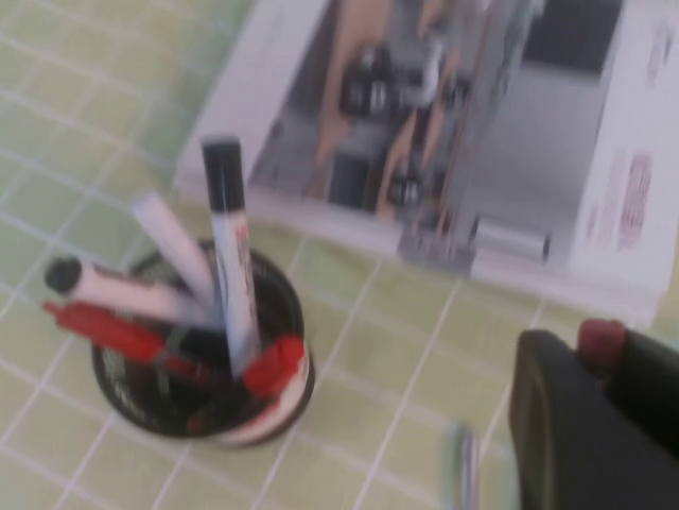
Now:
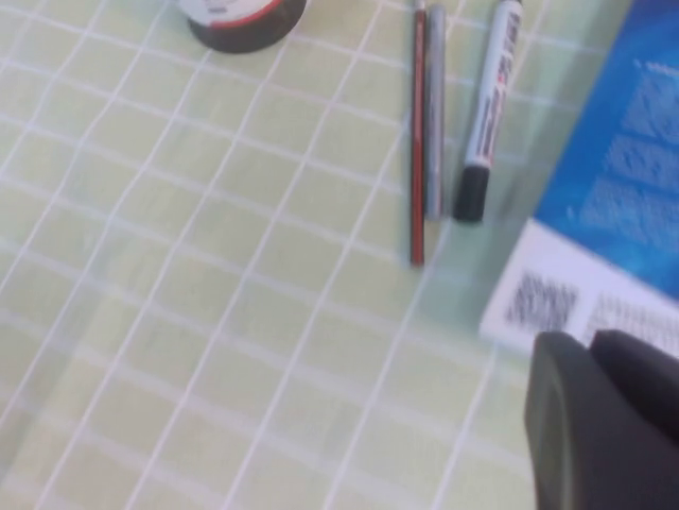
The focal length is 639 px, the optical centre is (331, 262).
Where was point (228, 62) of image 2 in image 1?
[218, 454]
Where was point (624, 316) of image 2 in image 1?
out of view
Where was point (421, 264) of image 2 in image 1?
out of view
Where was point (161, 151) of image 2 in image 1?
out of view
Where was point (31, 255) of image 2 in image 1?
out of view
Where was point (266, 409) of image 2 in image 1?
out of view
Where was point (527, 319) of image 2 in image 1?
out of view
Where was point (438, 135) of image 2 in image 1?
out of view
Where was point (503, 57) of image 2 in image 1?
out of view
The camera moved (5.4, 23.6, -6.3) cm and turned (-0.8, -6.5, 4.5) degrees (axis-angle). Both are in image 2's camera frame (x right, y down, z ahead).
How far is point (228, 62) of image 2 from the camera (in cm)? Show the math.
In image 1: (218, 454)
Lens distortion: small
Corrected for the turn = (218, 454) rotated by (0.8, 6.5, -4.5) degrees = (307, 447)
Shift in y = 447 - 62 = 385 px
Pixels from centre = 447 - 262 = 185 px
Depth = (focal length * move down - pixels from centre * move ahead) / shift = (639 * 23.6 - 185 * (-6.3)) / 385 = (15080.4 - (-1165.5)) / 385 = 16245.9 / 385 = 42.2 cm
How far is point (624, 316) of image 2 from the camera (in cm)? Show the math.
In image 1: out of view, so can't triangulate
Estimated depth: about 29.3 cm
